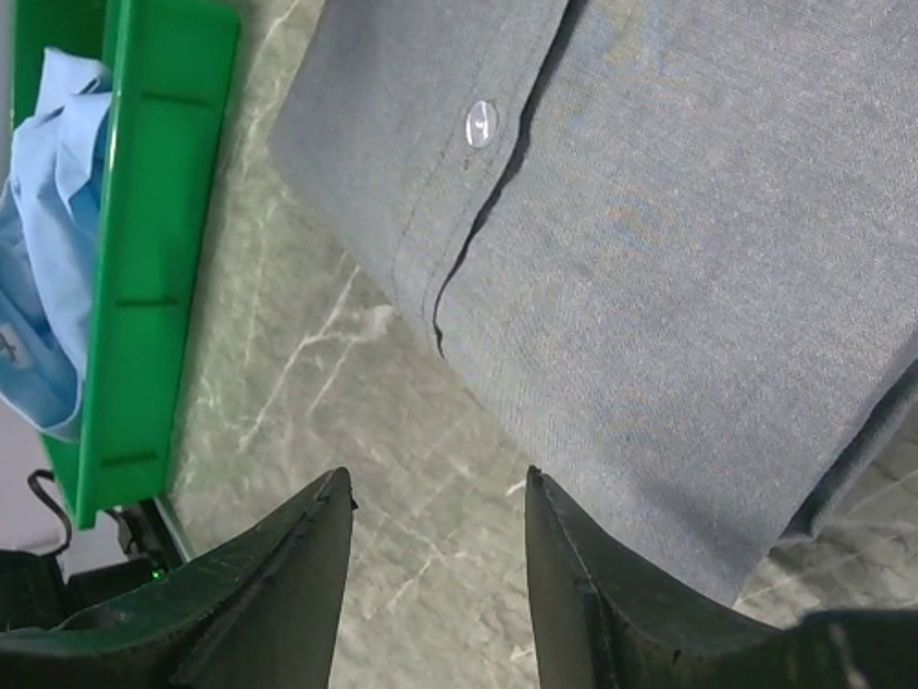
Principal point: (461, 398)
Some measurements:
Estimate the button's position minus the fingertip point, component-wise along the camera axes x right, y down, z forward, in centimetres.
(1.0, -9.3, 4.3)

